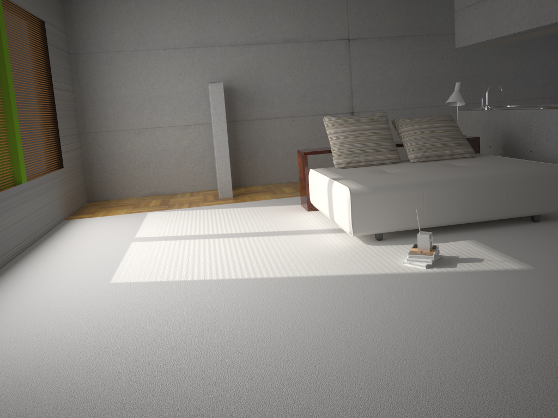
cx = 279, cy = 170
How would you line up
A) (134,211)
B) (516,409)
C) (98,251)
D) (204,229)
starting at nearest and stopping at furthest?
(516,409) < (98,251) < (204,229) < (134,211)

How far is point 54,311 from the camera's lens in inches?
128

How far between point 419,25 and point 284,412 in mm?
7500

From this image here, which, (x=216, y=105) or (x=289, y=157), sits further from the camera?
(x=289, y=157)

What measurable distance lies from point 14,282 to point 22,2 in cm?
334

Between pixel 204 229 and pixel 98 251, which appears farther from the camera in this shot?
pixel 204 229

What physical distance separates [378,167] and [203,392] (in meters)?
3.65

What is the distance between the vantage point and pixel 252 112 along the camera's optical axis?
792 centimetres

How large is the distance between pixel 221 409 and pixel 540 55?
876 cm

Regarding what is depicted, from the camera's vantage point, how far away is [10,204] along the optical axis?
468 cm

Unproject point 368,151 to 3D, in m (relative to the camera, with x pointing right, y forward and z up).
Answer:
(1.01, 5.47, 0.22)

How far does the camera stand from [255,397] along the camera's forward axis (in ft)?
6.90

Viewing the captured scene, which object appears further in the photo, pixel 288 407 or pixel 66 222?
pixel 66 222

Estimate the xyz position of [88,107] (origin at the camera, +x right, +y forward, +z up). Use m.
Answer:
(-2.98, 7.51, 0.98)

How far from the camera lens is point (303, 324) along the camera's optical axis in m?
2.78

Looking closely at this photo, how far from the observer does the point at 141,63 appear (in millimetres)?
7561

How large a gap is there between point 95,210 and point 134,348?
15.1 feet

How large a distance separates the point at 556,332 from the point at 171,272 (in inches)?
106

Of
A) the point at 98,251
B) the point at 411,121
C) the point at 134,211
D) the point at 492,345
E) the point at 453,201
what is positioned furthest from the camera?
the point at 134,211

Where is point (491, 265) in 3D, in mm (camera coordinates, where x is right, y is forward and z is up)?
(1547, 3510, -692)

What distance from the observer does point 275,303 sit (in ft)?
10.2

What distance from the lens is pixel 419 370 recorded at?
2.22 metres

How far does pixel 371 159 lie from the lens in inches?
215
